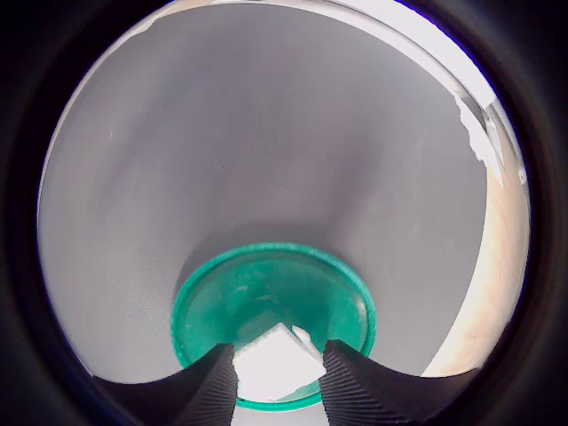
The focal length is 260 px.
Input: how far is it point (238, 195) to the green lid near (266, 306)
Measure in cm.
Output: About 4.2 centimeters
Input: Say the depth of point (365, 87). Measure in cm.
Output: About 10.0 centimeters
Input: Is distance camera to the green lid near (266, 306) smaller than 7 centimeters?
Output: No
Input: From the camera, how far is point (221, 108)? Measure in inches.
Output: About 3.6 inches
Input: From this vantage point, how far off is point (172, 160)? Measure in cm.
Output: About 8.8 centimeters
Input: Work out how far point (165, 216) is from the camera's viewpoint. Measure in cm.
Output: About 8.7 centimeters
